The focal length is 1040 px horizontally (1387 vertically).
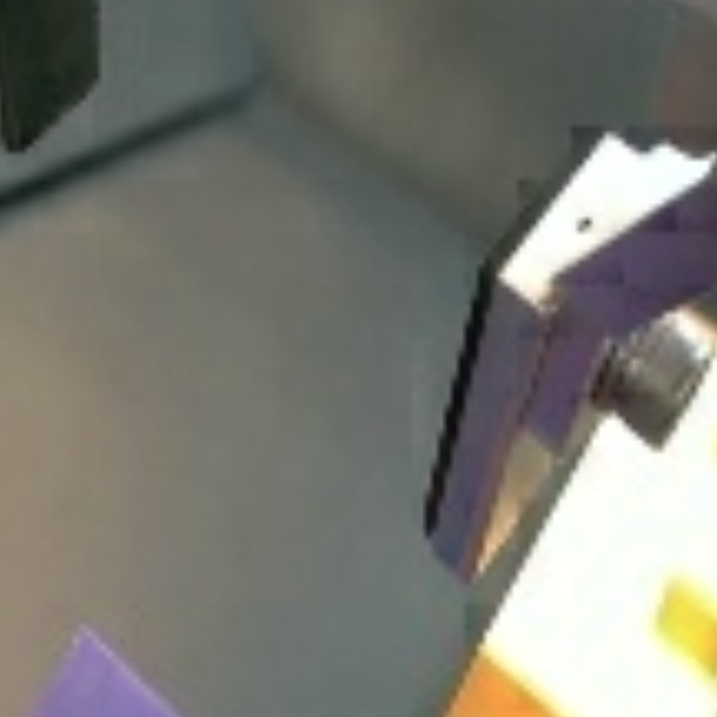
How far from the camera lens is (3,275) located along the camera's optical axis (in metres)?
0.39

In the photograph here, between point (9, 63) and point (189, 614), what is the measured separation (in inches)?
7.25

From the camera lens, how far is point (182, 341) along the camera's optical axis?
16.25 inches

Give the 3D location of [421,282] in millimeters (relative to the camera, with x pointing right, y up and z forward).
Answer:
(29, 27, 529)

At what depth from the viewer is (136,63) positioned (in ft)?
1.67

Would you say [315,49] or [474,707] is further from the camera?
[315,49]

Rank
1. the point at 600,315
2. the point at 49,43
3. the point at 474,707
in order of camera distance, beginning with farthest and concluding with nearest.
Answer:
the point at 474,707 > the point at 49,43 > the point at 600,315

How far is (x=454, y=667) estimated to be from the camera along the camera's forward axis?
13.72 inches

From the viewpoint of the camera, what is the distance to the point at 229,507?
0.36 meters

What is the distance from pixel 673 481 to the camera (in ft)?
1.22

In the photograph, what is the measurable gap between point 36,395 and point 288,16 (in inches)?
11.12

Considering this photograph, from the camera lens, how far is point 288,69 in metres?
0.59

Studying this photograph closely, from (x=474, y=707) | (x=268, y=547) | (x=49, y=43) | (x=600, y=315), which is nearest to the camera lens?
(x=600, y=315)

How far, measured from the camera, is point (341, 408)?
0.43 m

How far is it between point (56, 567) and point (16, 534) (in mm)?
15

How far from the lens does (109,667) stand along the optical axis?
15.9 centimetres

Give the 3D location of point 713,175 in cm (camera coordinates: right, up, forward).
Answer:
(3.0, 1.1, 9.5)

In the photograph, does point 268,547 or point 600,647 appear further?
point 268,547

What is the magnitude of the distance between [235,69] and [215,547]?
0.29 metres

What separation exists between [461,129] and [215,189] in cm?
13.1

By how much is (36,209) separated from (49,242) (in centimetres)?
1.9

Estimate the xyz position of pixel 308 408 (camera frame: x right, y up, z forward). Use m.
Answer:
(-0.021, -0.015, 0.418)

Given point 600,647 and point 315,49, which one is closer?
point 600,647
